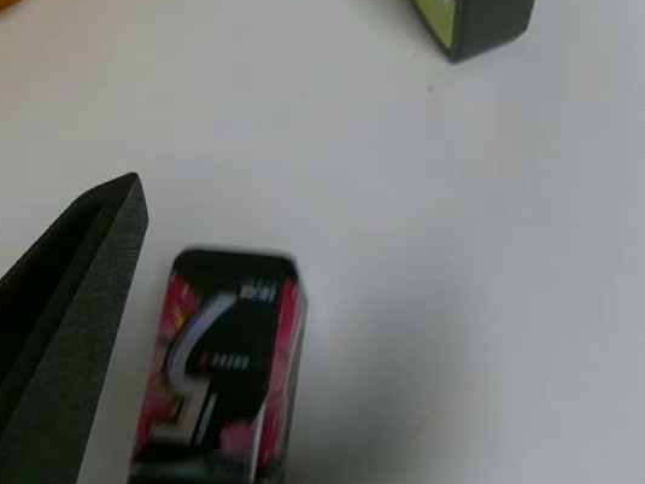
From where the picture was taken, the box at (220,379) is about 228 millimeters away.
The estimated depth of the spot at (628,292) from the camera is 275 millimeters.
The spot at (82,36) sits 330 millimeters from the camera.
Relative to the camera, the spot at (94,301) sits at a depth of 100 millimeters.
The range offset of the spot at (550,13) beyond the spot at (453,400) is 51 millimeters.
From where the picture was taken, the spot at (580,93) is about 304 millimeters away.
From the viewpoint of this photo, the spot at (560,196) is 289 millimeters away.
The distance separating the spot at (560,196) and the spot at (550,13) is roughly 82 millimeters.
